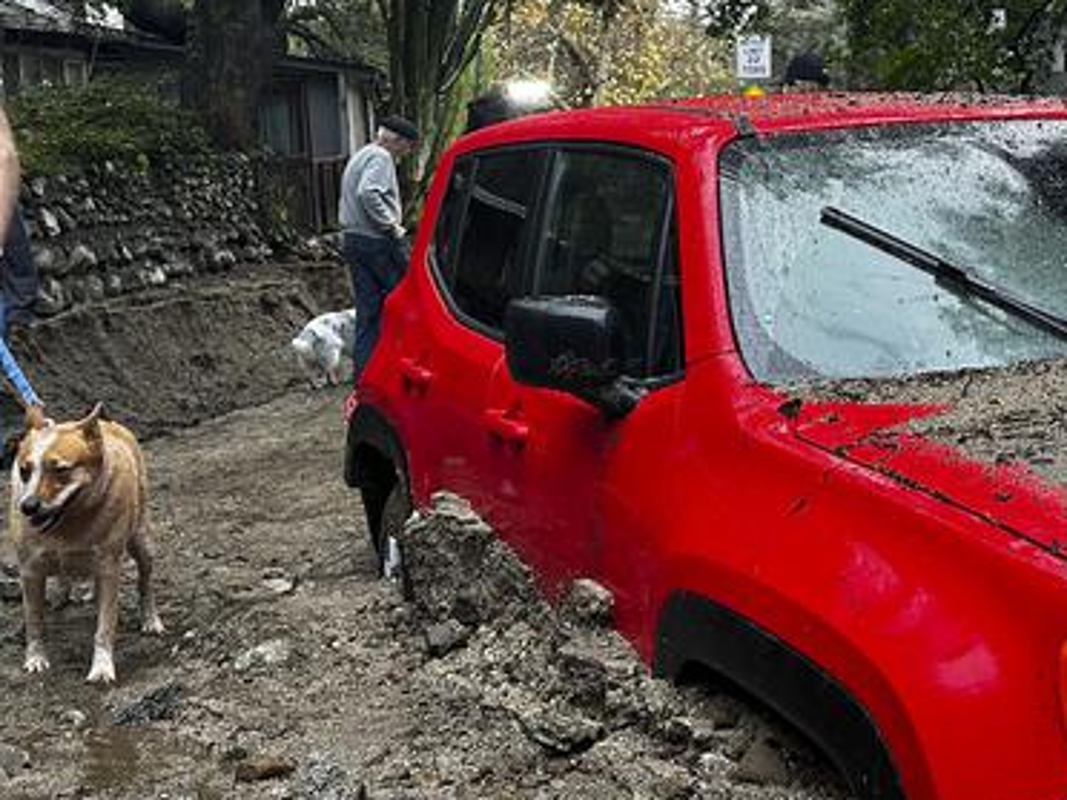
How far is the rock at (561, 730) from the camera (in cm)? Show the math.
Edges: (522, 711), (592, 746)
Real size ≈ 14.8 cm
Size in the image = √((592 − 522)² + (746 − 711)²) = 78 px
Focal length ≈ 1780 px
Depth = focal length × real size / size in the image = 1780 × 14.8 / 78 = 337.7 cm
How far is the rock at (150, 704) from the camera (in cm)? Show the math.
Edges: (109, 715), (184, 695)
Real size ≈ 19.9 cm
Size in the image = √((184 − 109)² + (715 − 695)²) = 78 px
Depth = focal length × real size / size in the image = 1780 × 19.9 / 78 = 454.1 cm
